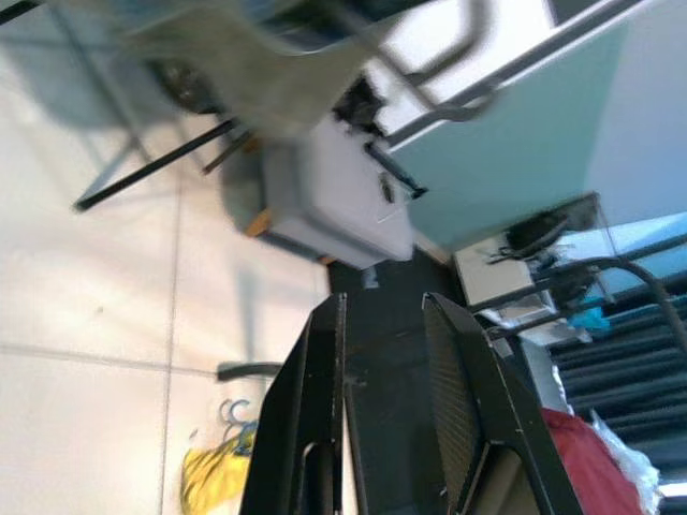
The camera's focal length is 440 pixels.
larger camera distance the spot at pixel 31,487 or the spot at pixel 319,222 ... the spot at pixel 319,222
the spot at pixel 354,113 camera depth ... 1.158m
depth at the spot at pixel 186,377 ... 0.849m
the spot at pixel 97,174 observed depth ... 0.883m
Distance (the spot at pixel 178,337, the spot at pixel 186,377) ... 0.081m
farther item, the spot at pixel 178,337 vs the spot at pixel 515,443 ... the spot at pixel 178,337
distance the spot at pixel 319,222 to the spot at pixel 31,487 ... 0.683m
